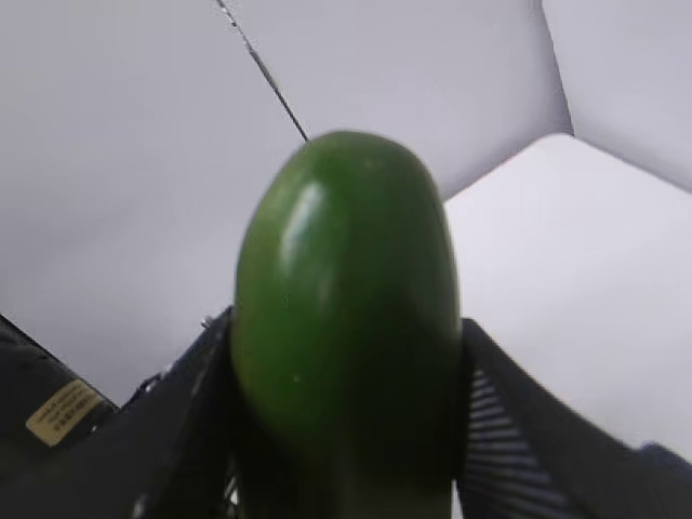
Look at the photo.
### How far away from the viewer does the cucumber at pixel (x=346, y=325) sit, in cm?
8.6 cm

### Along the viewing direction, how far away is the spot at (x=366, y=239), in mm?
84 mm

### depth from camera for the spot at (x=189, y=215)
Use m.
0.671 m

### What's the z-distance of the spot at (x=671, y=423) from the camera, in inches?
15.6 in

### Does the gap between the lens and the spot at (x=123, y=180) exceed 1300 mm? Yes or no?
no

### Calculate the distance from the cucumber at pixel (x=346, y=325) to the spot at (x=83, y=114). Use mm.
583 mm

